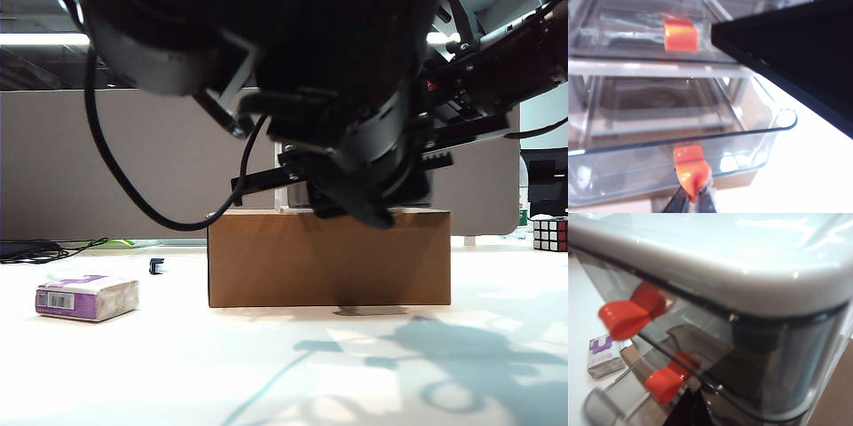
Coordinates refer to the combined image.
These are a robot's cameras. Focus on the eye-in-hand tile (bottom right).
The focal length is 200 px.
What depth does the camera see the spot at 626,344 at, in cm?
I'd estimate 38.5 cm.
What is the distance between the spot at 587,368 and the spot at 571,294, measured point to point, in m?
The distance is about 0.354 m.
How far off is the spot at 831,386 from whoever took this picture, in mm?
Somewhere near 177 mm.
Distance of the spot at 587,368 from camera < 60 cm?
yes
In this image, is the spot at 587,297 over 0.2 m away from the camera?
yes
